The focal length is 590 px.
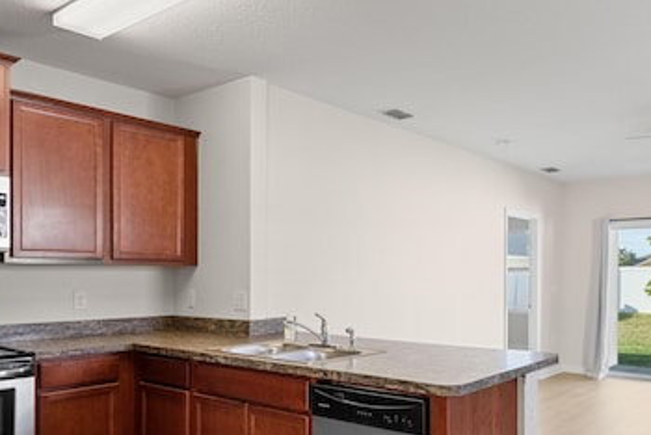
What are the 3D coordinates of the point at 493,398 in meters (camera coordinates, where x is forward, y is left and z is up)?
(2.27, -0.69, -0.74)

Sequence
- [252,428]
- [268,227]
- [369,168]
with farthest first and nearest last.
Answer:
[369,168] > [268,227] > [252,428]

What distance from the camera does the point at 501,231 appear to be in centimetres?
614

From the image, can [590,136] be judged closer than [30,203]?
No

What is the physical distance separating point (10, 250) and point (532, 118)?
11.6 feet

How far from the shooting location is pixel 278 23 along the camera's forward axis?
10.2ft

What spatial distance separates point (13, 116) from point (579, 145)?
14.3ft

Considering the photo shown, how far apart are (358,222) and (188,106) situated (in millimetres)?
1412

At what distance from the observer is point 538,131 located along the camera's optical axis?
487 centimetres

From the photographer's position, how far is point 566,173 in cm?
677

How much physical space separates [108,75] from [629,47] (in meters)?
3.09

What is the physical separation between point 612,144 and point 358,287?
277cm

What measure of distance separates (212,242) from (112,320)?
0.79 m

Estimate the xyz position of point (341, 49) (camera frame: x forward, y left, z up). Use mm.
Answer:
(3382, -110, 916)

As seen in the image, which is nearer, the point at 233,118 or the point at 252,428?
the point at 252,428

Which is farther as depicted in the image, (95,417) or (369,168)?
(369,168)

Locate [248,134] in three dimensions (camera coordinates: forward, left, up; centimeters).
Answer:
(390, 45, 50)

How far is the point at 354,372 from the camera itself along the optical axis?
2.31 metres

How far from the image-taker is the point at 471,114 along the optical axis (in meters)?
4.49

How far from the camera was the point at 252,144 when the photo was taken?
389cm

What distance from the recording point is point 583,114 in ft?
14.1

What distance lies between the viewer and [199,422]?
3057mm

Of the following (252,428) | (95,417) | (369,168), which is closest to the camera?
(252,428)
